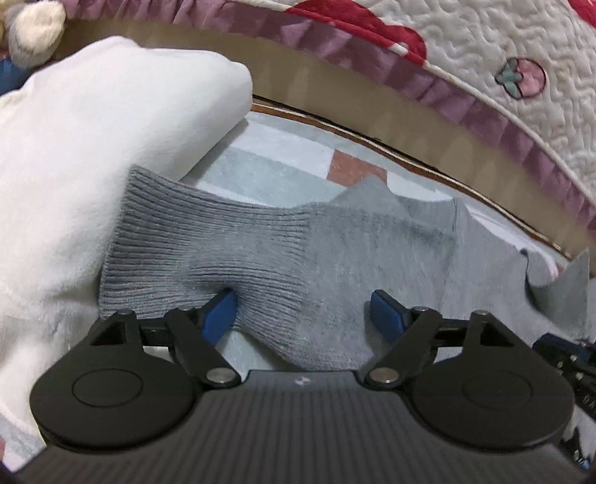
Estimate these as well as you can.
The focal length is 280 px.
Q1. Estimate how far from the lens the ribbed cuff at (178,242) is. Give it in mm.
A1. 142 mm

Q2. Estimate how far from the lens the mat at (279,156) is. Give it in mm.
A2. 282 mm

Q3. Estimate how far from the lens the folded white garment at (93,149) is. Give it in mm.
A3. 125 mm

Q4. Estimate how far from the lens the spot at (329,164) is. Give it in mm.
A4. 298 mm

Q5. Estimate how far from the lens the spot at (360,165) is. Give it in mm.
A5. 314 mm

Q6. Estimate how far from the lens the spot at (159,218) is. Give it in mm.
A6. 134 mm

